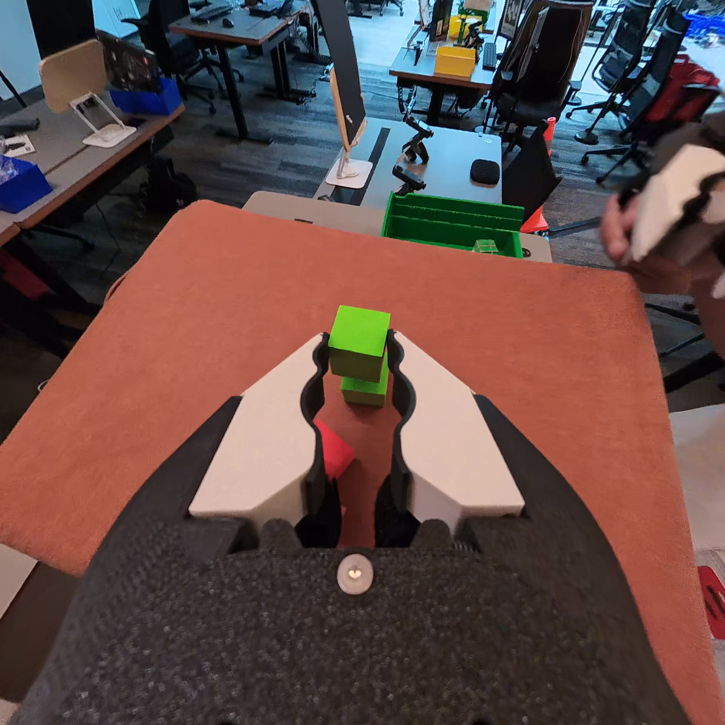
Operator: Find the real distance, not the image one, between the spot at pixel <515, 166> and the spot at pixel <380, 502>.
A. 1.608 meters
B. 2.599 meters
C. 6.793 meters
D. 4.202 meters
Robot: A. 1.608 meters
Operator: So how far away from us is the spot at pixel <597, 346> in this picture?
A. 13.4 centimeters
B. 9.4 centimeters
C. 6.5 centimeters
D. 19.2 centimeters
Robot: D. 19.2 centimeters
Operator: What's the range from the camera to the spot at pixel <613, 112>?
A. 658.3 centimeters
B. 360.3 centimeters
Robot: B. 360.3 centimeters
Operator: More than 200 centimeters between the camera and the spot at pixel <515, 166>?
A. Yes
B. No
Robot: B. No
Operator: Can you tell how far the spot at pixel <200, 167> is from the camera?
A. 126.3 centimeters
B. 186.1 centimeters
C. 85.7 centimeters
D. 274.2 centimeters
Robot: D. 274.2 centimeters
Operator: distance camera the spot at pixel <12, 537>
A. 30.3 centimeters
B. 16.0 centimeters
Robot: B. 16.0 centimeters
